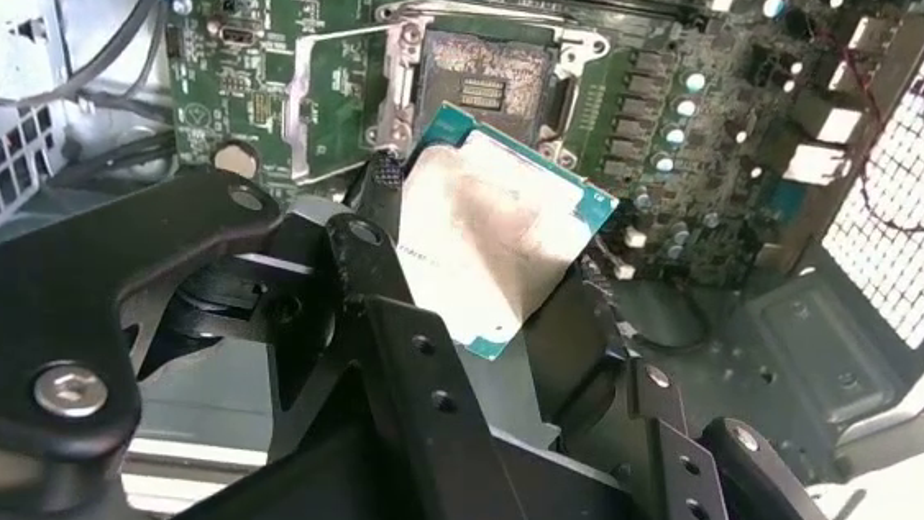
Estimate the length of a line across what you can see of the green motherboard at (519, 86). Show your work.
Physical span ≈ 28.9 cm
Edge pixels: (173, 86), (806, 86)
Span in pixels = 806 - 173 = 633 px
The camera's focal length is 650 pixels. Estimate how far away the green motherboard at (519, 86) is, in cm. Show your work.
Distance = focal length · physical span / span in pixels = 650 · 28.9 / 633 = 29.7 cm
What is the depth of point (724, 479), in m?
0.105
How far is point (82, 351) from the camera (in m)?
0.064
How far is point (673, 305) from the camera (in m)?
0.341
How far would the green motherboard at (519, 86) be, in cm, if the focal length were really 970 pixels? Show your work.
Distance = focal length · physical span / span in pixels = 970 · 28.9 / 633 = 44.3 cm
